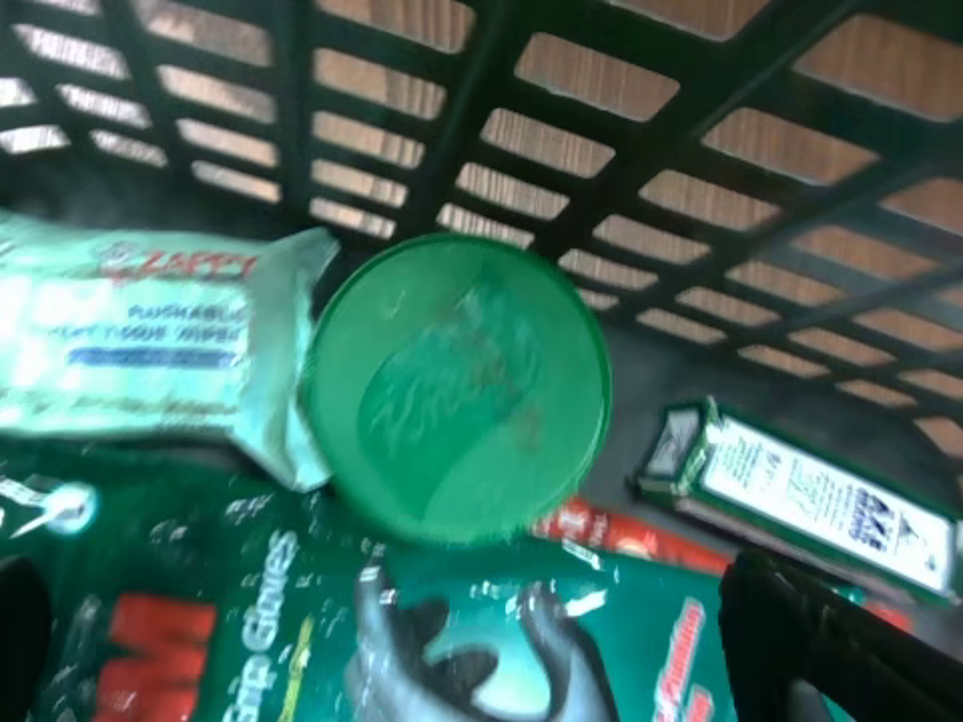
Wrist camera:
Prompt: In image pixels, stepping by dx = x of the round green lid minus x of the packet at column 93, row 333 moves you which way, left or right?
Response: Right.

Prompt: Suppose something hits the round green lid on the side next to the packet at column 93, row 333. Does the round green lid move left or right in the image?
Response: Right.

